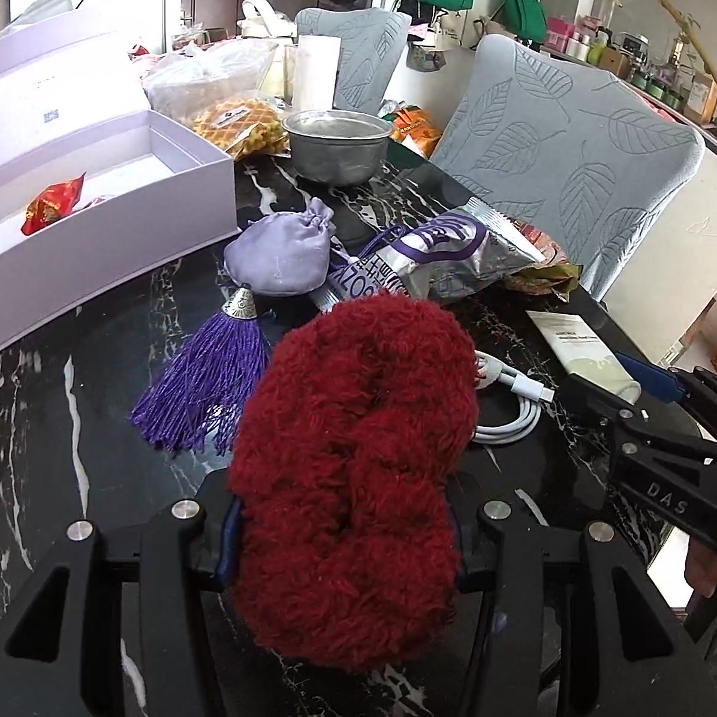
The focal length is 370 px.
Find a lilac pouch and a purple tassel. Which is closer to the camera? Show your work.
Lilac pouch: pixel (280, 258), depth ≈ 18.6 cm
Purple tassel: pixel (200, 396), depth ≈ 15.4 cm
Compare the depths: 15.4 < 18.6
Closer: purple tassel
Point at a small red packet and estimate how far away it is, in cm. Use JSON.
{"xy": [57, 201], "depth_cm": 21.5}
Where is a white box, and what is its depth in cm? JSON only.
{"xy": [174, 207], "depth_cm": 19.7}
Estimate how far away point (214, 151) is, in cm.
21.7
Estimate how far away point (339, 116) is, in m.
0.309
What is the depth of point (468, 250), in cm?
17.3
